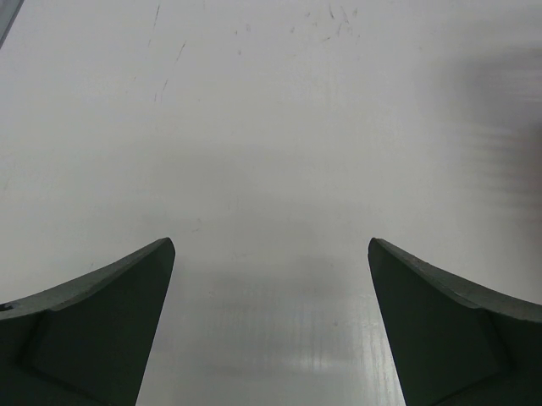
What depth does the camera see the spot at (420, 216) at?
~204 millimetres
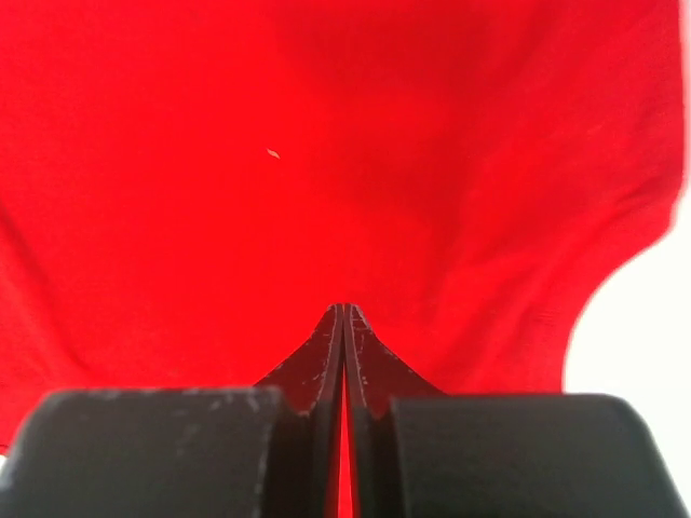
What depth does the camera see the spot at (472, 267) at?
~224 millimetres
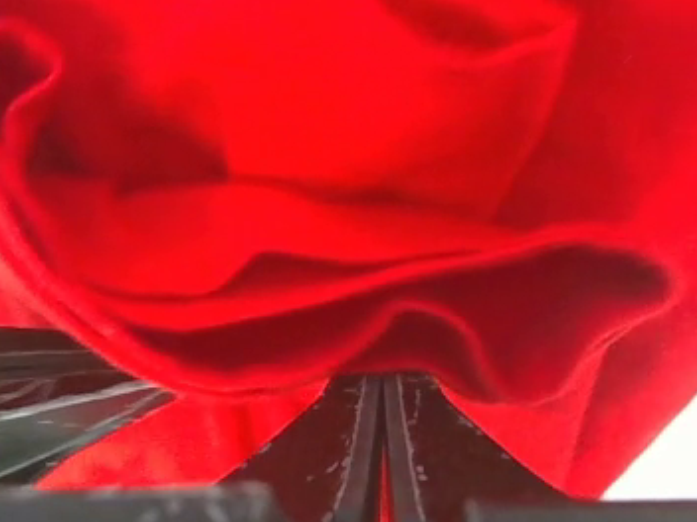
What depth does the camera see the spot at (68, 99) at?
~182 millimetres
